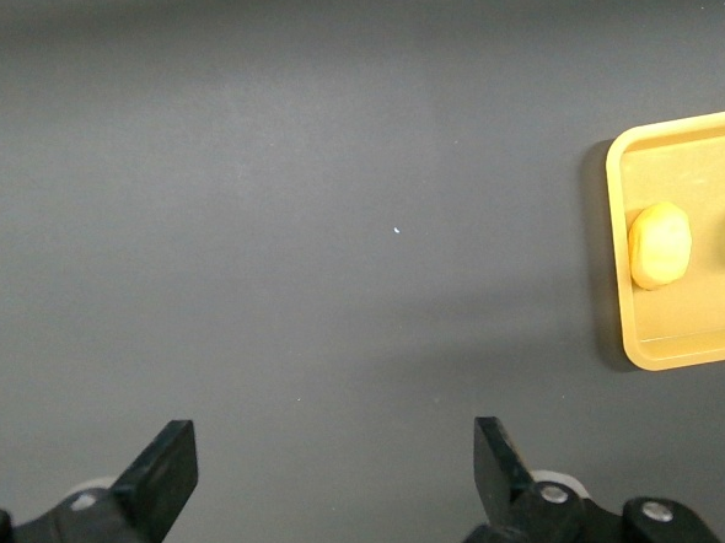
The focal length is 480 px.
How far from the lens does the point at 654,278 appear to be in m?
0.478

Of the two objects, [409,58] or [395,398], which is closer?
[409,58]

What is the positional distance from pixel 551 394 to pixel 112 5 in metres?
0.645

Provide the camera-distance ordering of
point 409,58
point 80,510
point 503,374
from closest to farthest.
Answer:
point 80,510 < point 409,58 < point 503,374

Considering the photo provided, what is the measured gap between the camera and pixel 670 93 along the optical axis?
0.502 meters

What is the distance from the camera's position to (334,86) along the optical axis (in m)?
0.507

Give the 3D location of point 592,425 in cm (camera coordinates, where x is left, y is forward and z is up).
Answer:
(-26.9, 55.1, -18.0)

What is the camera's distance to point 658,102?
0.504 m

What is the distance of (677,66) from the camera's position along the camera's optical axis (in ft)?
1.636

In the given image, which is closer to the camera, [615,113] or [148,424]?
[615,113]

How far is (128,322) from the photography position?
544mm

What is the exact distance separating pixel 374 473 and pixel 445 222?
0.305 metres

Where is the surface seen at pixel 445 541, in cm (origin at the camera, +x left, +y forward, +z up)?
(-10.0, 57.2, -32.6)

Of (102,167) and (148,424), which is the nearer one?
(102,167)

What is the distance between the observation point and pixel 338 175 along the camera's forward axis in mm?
519

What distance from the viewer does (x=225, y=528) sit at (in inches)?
22.62

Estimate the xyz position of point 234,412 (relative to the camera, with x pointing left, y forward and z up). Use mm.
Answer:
(150, 556, -164)

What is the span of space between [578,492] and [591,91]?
503 millimetres

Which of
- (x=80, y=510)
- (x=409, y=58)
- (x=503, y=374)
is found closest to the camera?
(x=80, y=510)

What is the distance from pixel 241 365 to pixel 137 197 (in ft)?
0.725

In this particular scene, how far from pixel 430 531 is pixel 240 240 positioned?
0.413 meters

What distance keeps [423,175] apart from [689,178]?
0.944 feet

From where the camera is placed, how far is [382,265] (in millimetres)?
531
